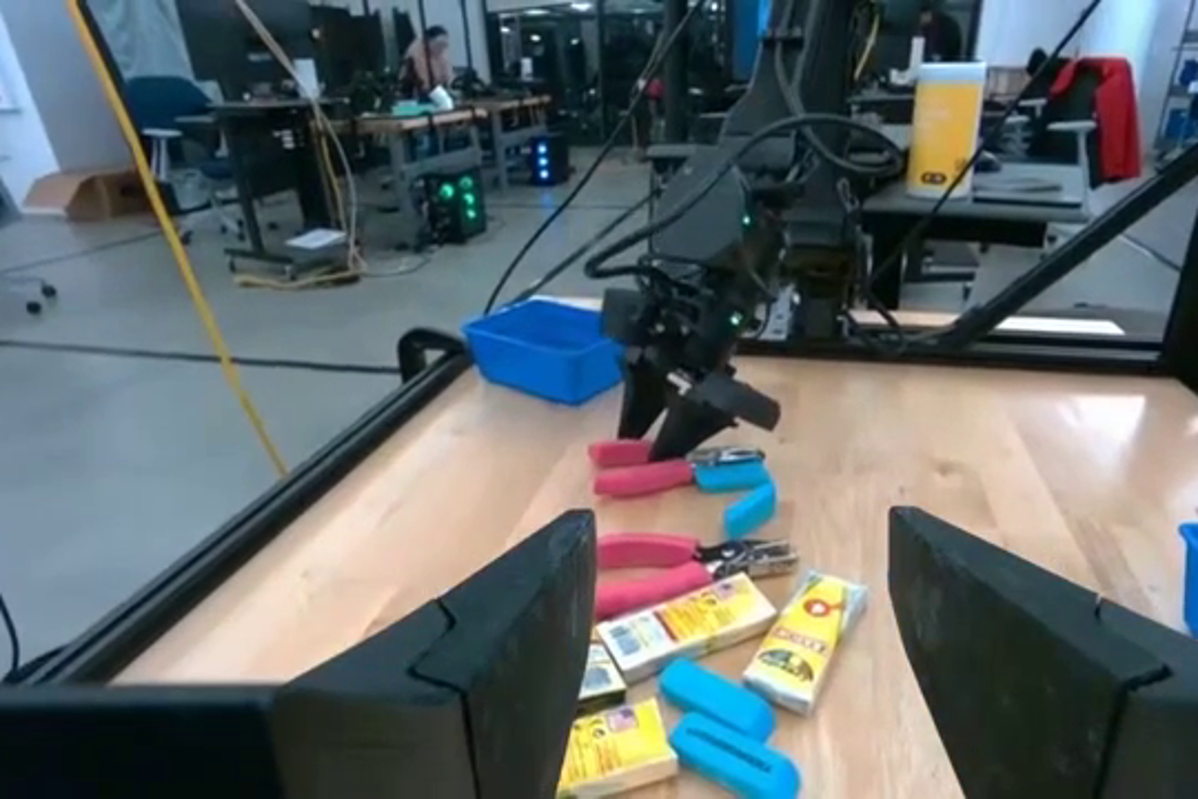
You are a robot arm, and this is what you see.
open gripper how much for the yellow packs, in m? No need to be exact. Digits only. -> 0.03
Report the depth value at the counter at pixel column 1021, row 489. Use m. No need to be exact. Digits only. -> 0.52
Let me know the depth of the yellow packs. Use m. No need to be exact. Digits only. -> 0.37
